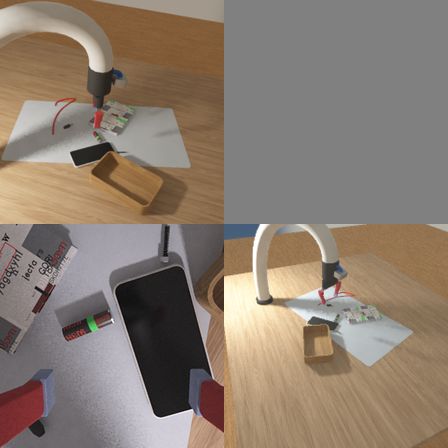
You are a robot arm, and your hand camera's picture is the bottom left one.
Say whether the arm needs to shift left or right to align with the plug seen at (37, 428). Use a full sentence.
Answer:
To center on the plug seen at (37, 428), the arm must translate left.
Distance from the jaw tips to the phone seen at (163, 336) along the approach axis? Use a full sentence.
Answer:
The fingertips would draw level with the phone seen at (163, 336) after a forward move of 11.2cm.
Tell me the end-effector-frame translation to the battery seen at (88, 325). Use a full sentence.
Answer:
The move that takes the tool tip to the battery seen at (88, 325), in its own frame, is 3.2cm left, 1.8cm up and 10.6cm forward.
To point directly at the plug seen at (37, 428), which way does the arm need to shift in the wrist camera view, upward or downward? Use a full sentence.
Answer:
To point straight at the plug seen at (37, 428), the robot's hand shifts in its camera picture down.
i need the depth for the bolt seen at (166, 245)
Use a full sentence.
Answer:
The bolt seen at (166, 245) sits 23.4cm from the camera.
How far in the gripper's pointing direction does the plug seen at (37, 428) lie beyond the fingertips? Use a full sentence.
Answer:
Only counting the approach direction, the plug seen at (37, 428) is forward of the fingertip plane by 11.3cm.
sideways + vertical offset from gripper axis to the phone seen at (163, 336)
Use a full sentence.
Answer:
Depth aside, aligning with the phone seen at (163, 336) needs a move of 4.0cm right and 0.7cm up.
